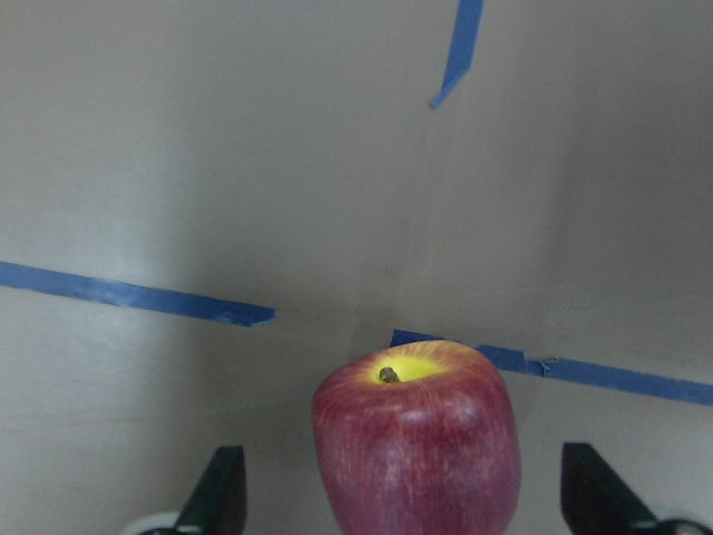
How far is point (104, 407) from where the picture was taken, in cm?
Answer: I'd say 20.9 centimeters.
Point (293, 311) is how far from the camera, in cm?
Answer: Maybe 20.6 centimeters.
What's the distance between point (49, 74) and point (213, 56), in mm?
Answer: They're about 60 millimeters apart.
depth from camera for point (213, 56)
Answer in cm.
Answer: Looks like 19.0 centimeters.
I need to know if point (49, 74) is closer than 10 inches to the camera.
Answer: yes
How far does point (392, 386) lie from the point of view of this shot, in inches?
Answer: 7.3 inches from the camera.
